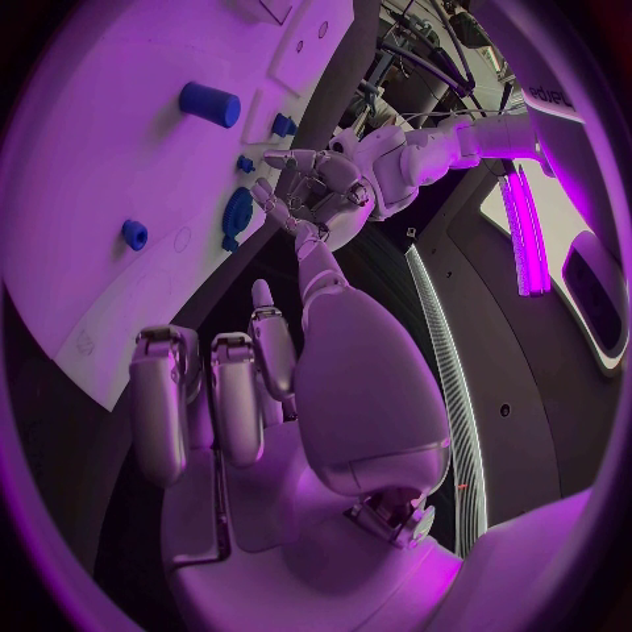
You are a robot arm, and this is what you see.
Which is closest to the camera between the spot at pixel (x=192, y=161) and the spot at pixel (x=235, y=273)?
the spot at pixel (x=192, y=161)
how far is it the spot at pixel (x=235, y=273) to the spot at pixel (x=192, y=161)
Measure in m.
0.28 meters
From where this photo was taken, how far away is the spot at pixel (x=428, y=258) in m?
2.08 meters
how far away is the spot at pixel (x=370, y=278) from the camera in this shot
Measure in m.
1.36 meters
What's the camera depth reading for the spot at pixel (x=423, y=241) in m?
2.26 meters
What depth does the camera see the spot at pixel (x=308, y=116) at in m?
0.28 meters
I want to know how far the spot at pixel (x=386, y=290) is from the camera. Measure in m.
1.43 meters
